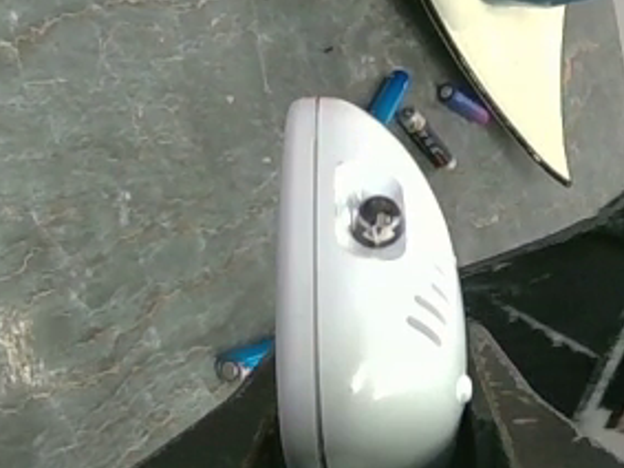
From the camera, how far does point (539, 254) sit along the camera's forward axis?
26.4 cm

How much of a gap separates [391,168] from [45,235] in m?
0.16

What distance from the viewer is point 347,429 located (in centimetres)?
8.9

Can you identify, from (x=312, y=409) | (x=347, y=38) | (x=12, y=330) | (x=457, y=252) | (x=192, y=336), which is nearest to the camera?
(x=312, y=409)

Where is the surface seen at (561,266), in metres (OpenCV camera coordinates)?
(0.077, 0.010, 0.262)

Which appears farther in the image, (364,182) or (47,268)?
(47,268)

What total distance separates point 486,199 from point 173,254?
24.7 centimetres

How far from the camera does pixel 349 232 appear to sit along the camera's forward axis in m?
0.09

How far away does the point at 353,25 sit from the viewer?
1.268ft

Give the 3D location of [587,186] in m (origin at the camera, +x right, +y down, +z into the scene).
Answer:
(0.208, -0.036, 0.635)

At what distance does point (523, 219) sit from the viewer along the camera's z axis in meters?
0.52

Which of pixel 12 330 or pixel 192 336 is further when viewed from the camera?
pixel 192 336

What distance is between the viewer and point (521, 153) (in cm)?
52.9

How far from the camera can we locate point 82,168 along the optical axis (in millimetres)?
249

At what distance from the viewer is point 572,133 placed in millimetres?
627

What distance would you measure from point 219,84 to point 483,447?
229 mm

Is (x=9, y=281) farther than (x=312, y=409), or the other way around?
(x=9, y=281)

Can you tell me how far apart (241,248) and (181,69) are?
0.06 meters

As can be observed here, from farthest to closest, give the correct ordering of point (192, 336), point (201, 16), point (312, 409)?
point (201, 16) > point (192, 336) > point (312, 409)

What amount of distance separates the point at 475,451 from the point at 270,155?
0.23m

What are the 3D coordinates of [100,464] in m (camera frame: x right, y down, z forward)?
(-0.056, 0.062, 0.237)

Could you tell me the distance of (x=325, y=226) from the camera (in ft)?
0.29

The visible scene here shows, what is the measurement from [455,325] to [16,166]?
164 millimetres
